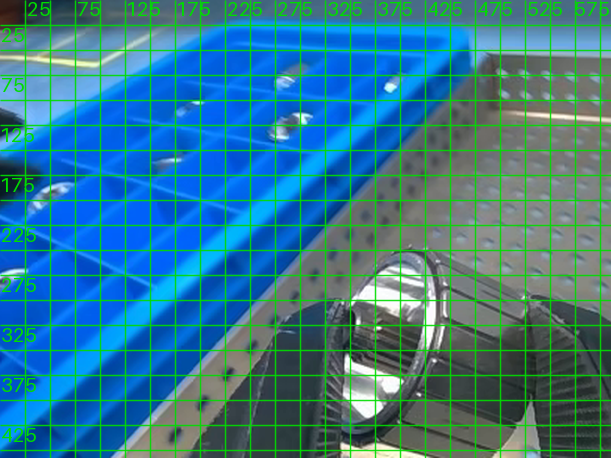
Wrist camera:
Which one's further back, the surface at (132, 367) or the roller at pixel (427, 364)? The surface at (132, 367) is the more distant one.
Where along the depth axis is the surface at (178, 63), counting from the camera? It's 0.517 m away.
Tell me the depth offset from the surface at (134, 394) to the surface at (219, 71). About 0.295 m.
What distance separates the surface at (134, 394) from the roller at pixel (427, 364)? Just about 0.188 m.
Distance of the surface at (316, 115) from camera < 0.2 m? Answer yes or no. No
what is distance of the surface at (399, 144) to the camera About 0.354 m from the camera.
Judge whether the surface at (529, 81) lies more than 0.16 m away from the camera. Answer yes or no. Yes
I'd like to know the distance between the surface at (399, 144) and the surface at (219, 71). Around 0.245 m.
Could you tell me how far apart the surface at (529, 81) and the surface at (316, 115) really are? Close to 0.147 m.
